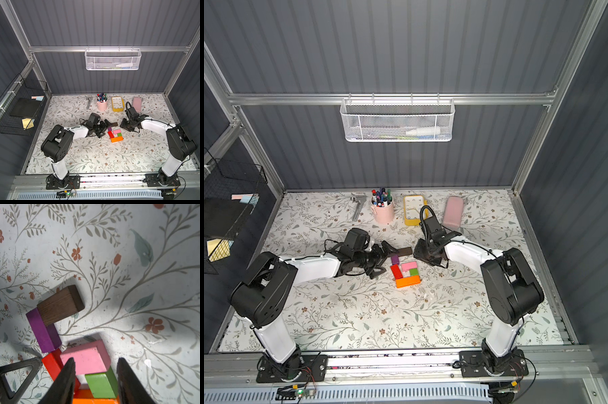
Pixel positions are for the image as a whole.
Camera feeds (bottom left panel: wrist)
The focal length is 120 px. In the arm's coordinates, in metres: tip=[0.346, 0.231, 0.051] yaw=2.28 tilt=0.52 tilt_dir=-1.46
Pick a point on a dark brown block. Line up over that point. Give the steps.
Dark brown block: pixel (60, 305)
Where the gripper would land: (114, 339)
Offset right in the image ~ -0.059 m
Offset up in the image ~ 0.034 m
Image right, in the arm's axes = (cos(yaw), sin(yaw)) = (cos(2.28), sin(2.28)) = (-0.651, 0.759)
Image up, in the arm's axes = (-sin(yaw), cos(yaw)) = (-0.759, -0.651)
Move = offset right * image right + offset up * image up = -0.059 * (-0.651, 0.759) + 0.034 * (-0.759, -0.651) = (0.013, -0.067) m
Goal = tip + move = (0.346, 0.231) + (0.013, -0.067) = (0.359, 0.164) m
Length of the move = sqrt(0.013**2 + (-0.067)**2) = 0.068 m
Already lined up (within 0.02 m)? 0.068 >= 0.02, so no
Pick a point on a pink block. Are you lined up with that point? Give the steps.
Pink block: pixel (86, 361)
Where the gripper would land: (114, 339)
Offset right in the image ~ -0.027 m
Offset up in the image ~ -0.023 m
Image right, in the arm's axes = (cos(yaw), sin(yaw)) = (cos(2.28), sin(2.28)) = (-0.651, 0.759)
Image up, in the arm's axes = (-sin(yaw), cos(yaw)) = (-0.759, -0.651)
Move = offset right * image right + offset up * image up = -0.027 * (-0.651, 0.759) + (-0.023) * (-0.759, -0.651) = (0.035, -0.006) m
Goal = tip + move = (0.346, 0.231) + (0.035, -0.006) = (0.381, 0.225) m
Length of the move = sqrt(0.035**2 + (-0.006)**2) = 0.036 m
Lined up (within 0.02 m)? 0.036 >= 0.02, so no
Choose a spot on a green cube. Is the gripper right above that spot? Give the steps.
Green cube: pixel (101, 383)
Where the gripper would land: (114, 339)
Offset right in the image ~ -0.008 m
Offset up in the image ~ -0.045 m
Image right, in the arm's axes = (cos(yaw), sin(yaw)) = (cos(2.28), sin(2.28)) = (-0.651, 0.759)
Image up, in the arm's axes = (-sin(yaw), cos(yaw)) = (-0.759, -0.651)
Move = offset right * image right + offset up * image up = -0.008 * (-0.651, 0.759) + (-0.045) * (-0.759, -0.651) = (0.039, 0.023) m
Goal = tip + move = (0.346, 0.231) + (0.039, 0.023) = (0.385, 0.254) m
Length of the move = sqrt(0.039**2 + 0.023**2) = 0.045 m
Lined up (within 0.02 m)? 0.045 >= 0.02, so no
